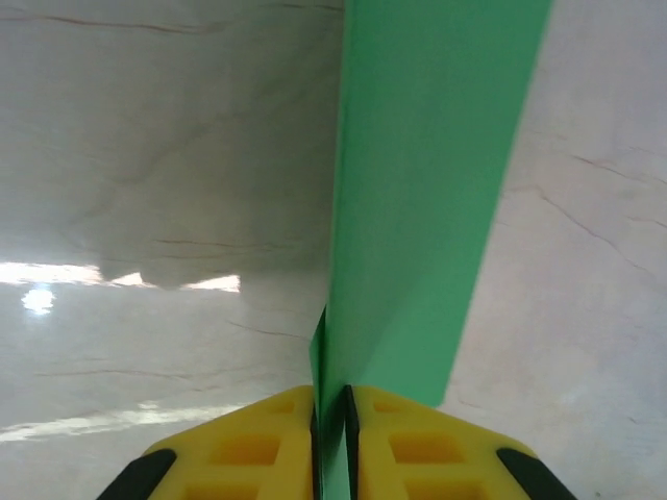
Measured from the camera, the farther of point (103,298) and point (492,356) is point (492,356).
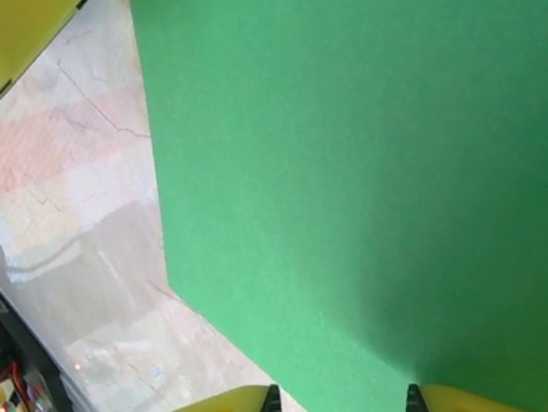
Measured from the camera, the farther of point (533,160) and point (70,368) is point (70,368).
